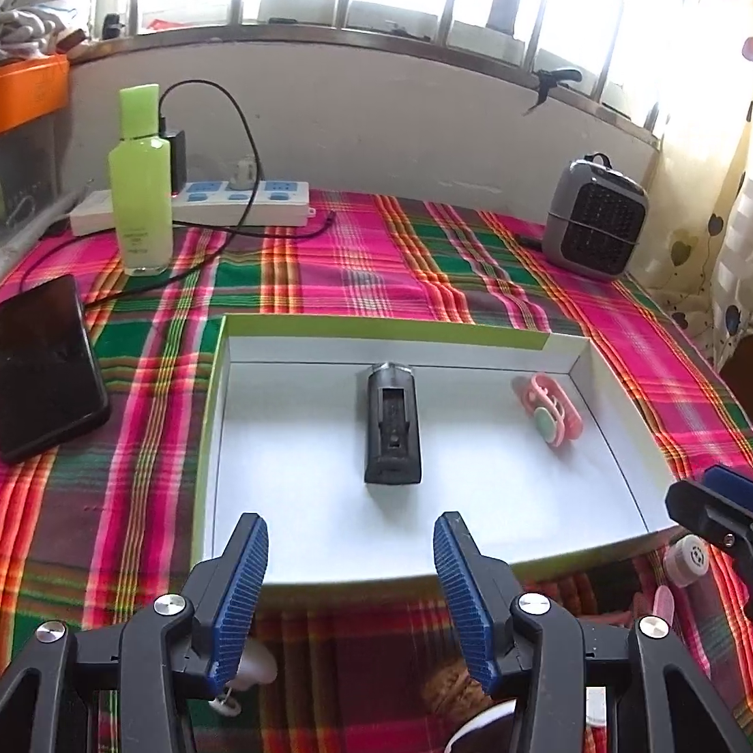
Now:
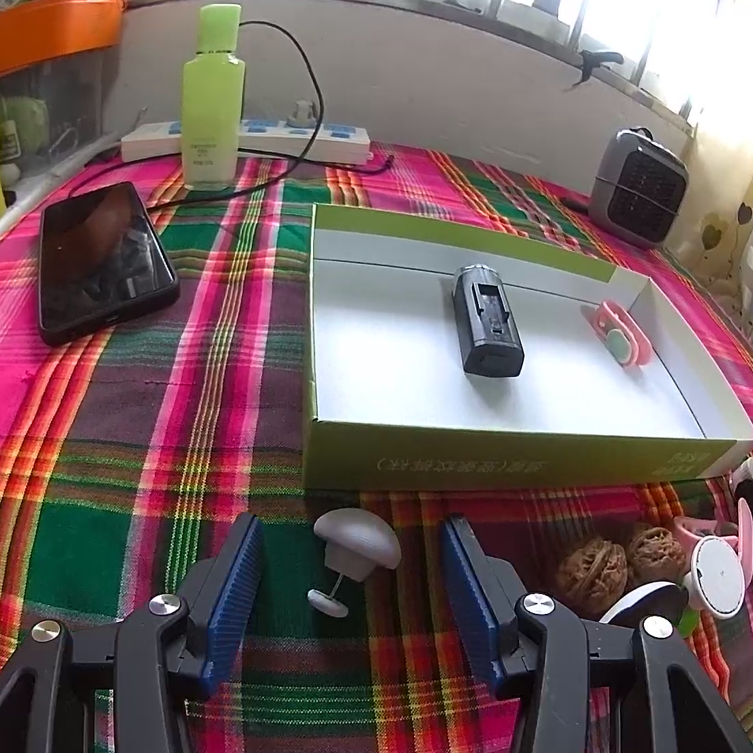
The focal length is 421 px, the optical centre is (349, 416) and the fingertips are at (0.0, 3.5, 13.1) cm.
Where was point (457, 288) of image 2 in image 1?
[368, 387]
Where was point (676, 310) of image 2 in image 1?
[613, 373]
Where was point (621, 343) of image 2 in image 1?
[547, 422]
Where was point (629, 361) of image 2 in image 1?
[554, 441]
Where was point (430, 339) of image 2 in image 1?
[336, 447]
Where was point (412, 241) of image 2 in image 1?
[328, 338]
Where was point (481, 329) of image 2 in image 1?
[379, 443]
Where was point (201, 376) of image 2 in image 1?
[128, 502]
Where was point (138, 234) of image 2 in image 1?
[73, 349]
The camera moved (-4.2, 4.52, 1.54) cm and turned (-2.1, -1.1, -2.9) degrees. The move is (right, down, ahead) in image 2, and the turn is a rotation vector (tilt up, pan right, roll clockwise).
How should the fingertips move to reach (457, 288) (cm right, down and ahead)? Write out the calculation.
Match in image 1: (368, 387)
Lens distortion: too large to triangulate
Depth ≈ 21.1 cm
Right of the camera ≈ 5.7 cm
Down from the camera ≈ -6.8 cm
Offset = (right, down, depth) - fingertips = (5.7, -6.8, 21.1) - (0.0, 3.5, 13.1) = (5.7, -10.3, 8.0) cm
Between the fingers? no
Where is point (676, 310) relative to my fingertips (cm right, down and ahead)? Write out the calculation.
Match in image 1: (613, 373)
Lens distortion: too large to triangulate
Depth ≈ 21.3 cm
Right of the camera ≈ 21.9 cm
Down from the camera ≈ -7.1 cm
Offset = (right, down, depth) - fingertips = (21.9, -7.1, 21.3) - (0.0, 3.5, 13.1) = (21.9, -10.6, 8.2) cm
Between the fingers? no
